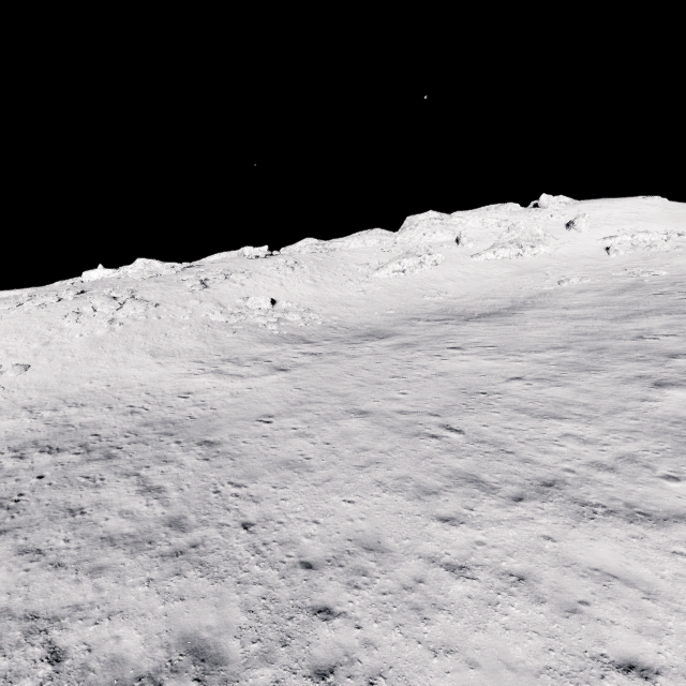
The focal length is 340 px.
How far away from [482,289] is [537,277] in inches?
316

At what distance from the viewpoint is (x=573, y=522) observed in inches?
365

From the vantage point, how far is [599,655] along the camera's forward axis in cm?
642

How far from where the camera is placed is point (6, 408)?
19.8 metres

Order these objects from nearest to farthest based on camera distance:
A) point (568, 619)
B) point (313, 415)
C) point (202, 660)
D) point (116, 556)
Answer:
point (202, 660) → point (568, 619) → point (116, 556) → point (313, 415)

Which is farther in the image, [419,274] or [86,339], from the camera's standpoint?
[419,274]

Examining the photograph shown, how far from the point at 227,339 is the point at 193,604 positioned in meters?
23.0

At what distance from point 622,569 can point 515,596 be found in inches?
109

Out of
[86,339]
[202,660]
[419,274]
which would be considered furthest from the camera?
[419,274]

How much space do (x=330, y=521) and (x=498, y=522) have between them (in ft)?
15.2

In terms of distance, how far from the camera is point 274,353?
1012 inches

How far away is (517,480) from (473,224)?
62.2 metres

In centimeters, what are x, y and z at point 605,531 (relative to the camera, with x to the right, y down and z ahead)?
(685, 491, 896)

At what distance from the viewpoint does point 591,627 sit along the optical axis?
22.5 ft

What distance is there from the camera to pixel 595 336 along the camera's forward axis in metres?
22.0

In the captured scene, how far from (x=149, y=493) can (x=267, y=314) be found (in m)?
23.4

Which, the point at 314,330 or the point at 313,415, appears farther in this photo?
the point at 314,330

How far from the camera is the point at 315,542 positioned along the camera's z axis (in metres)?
9.03

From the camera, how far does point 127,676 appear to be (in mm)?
6352

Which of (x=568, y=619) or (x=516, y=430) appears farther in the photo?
(x=516, y=430)

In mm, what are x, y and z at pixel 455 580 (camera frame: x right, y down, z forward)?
(2588, 5486, 7926)

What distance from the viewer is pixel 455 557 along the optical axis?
8.48 metres

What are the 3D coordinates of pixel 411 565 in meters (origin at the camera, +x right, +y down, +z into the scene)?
(1.65, 5.40, 8.33)
